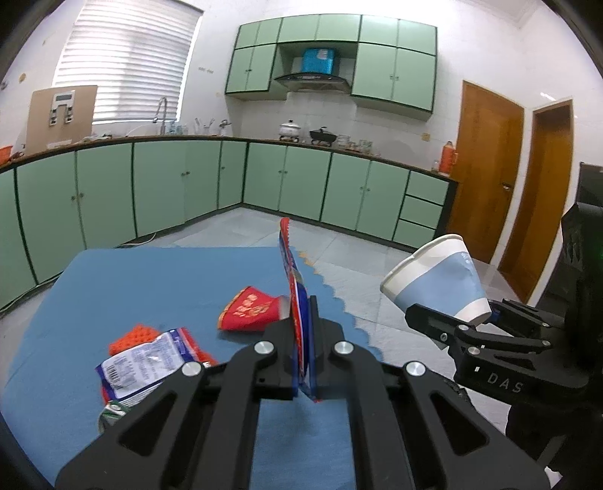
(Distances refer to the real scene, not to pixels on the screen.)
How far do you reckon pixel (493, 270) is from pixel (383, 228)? Approximately 1.54 m.
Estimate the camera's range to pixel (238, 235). Approximately 1.85 m.
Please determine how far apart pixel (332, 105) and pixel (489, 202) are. Approximately 2.18 m.
